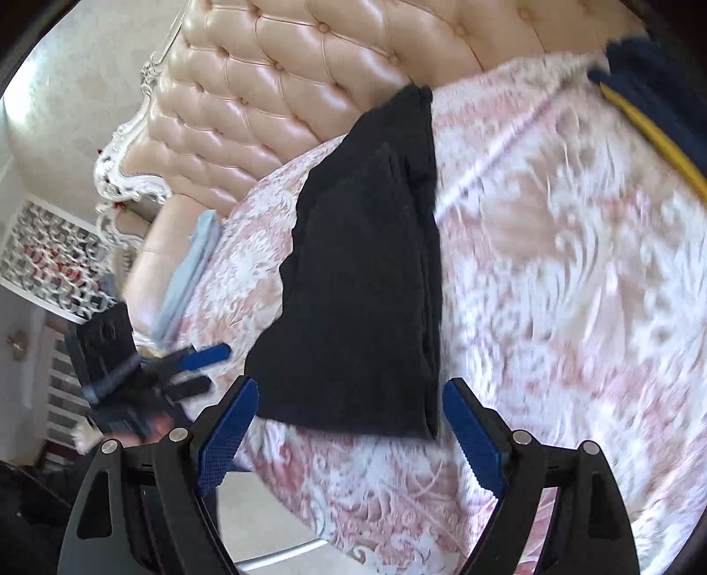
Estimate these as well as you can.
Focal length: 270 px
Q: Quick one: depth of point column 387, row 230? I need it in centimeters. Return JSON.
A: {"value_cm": 19.9}
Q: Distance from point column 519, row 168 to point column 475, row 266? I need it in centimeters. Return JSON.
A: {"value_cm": 9.4}
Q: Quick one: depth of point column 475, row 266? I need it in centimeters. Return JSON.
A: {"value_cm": 15.2}
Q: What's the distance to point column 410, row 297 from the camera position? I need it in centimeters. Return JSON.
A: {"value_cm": 16.5}
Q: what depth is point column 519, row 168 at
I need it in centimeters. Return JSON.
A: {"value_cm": 15.4}
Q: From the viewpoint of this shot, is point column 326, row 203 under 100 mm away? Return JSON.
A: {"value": false}
